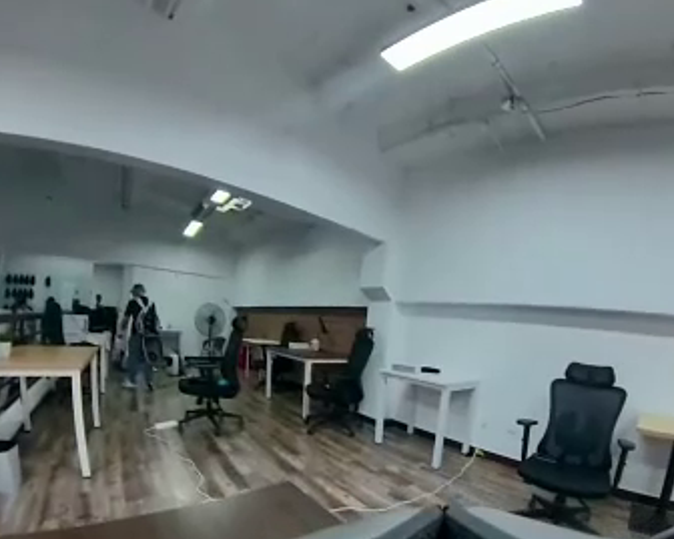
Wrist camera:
(1) distance camera the point at <229, 275>
Roughly is fine. Spell it out.
Solution: Six hundred twenty centimetres
(2) For this photo, is the point at <348, 321> or the point at <660, 123> closer to the camera?
Solution: The point at <660, 123>
(3) Depth check: which is nearer the camera, the point at <396, 373> or the point at <211, 263>?
Solution: The point at <396, 373>
(4) Give me the depth of the point at <476, 333>. Roughly is fine. Spell it out.
Solution: Two hundred forty-five centimetres
(5) The point at <436, 337>: less than 400 centimetres from camera?
Solution: Yes
(6) What's the distance between the point at <436, 337> and the point at <660, 123>? Roughly is fine. Spell it out.
Solution: Two hundred seventy-eight centimetres
